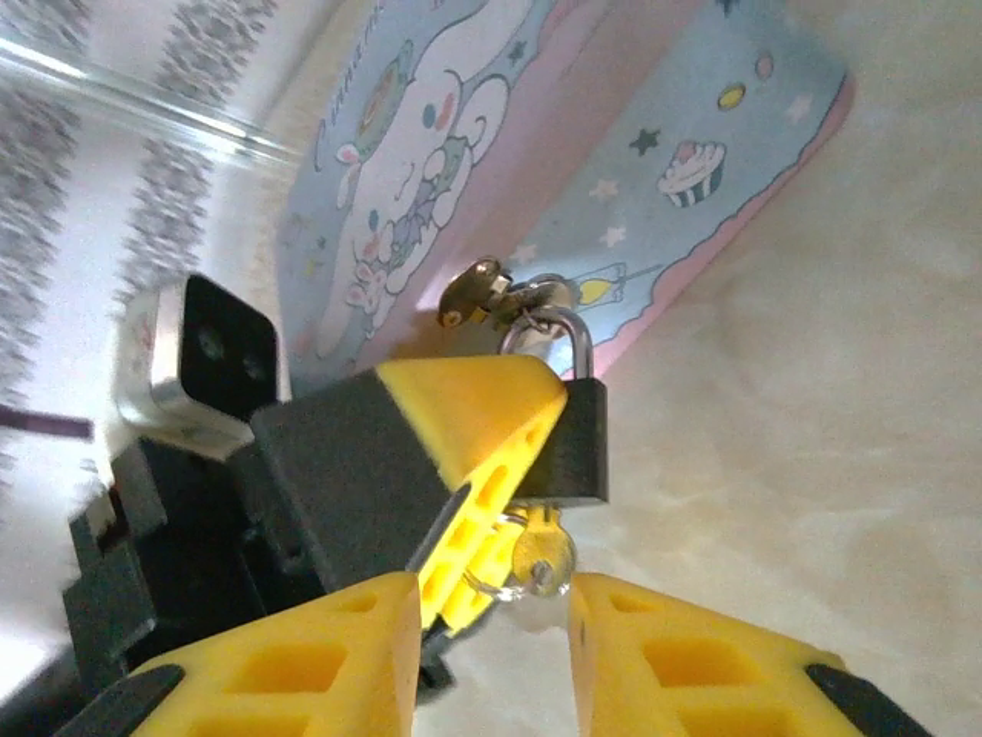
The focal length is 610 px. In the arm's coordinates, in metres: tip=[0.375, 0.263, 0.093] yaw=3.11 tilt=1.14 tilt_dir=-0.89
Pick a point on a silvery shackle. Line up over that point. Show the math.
Silvery shackle: at (582, 350)
Spot straight below the gripper: (781, 588)
Offset right in the picture ~ -0.017 m
Offset up in the picture ~ 0.053 m
Picture right, in the arm's axes = (cos(yaw), sin(yaw)) = (cos(3.11), sin(3.11)) = (-1.000, 0.032)
Picture up, in the arm's axes = (-sin(yaw), cos(yaw)) = (-0.032, -1.000)
Move = offset right * picture right + offset up * picture up = -0.017 * (-1.000, 0.032) + 0.053 * (-0.032, -1.000) = (0.015, -0.054) m
Goal = tip + move = (0.375, 0.263) + (0.015, -0.054) = (0.390, 0.209) m
Distance to move = sqrt(0.015**2 + (-0.054)**2) = 0.056 m
Lined up already (within 0.02 m)? 0.056 >= 0.02, so no
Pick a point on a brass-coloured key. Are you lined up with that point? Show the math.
Brass-coloured key: at (542, 559)
Spot straight below the gripper: (781, 588)
Offset right in the picture ~ -0.027 m
Offset up in the picture ~ 0.006 m
Picture right, in the arm's axes = (cos(yaw), sin(yaw)) = (cos(3.11), sin(3.11)) = (-1.000, 0.032)
Picture up, in the arm's axes = (-sin(yaw), cos(yaw)) = (-0.032, -1.000)
Move = offset right * picture right + offset up * picture up = -0.027 * (-1.000, 0.032) + 0.006 * (-0.032, -1.000) = (0.027, -0.007) m
Goal = tip + move = (0.375, 0.263) + (0.027, -0.007) = (0.402, 0.256) m
Distance to move = sqrt(0.027**2 + (-0.007)**2) = 0.028 m
Lined up (within 0.02 m)? 0.028 >= 0.02, so no
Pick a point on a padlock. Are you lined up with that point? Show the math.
Padlock: at (574, 446)
Spot straight below the gripper: (781, 588)
Offset right in the picture ~ -0.018 m
Offset up in the picture ~ 0.030 m
Picture right, in the arm's axes = (cos(yaw), sin(yaw)) = (cos(3.11), sin(3.11)) = (-1.000, 0.032)
Picture up, in the arm's axes = (-sin(yaw), cos(yaw)) = (-0.032, -1.000)
Move = offset right * picture right + offset up * picture up = -0.018 * (-1.000, 0.032) + 0.030 * (-0.032, -1.000) = (0.017, -0.031) m
Goal = tip + move = (0.375, 0.263) + (0.017, -0.031) = (0.392, 0.232) m
Distance to move = sqrt(0.017**2 + (-0.031)**2) = 0.035 m
Lined up (within 0.02 m)? 0.035 >= 0.02, so no
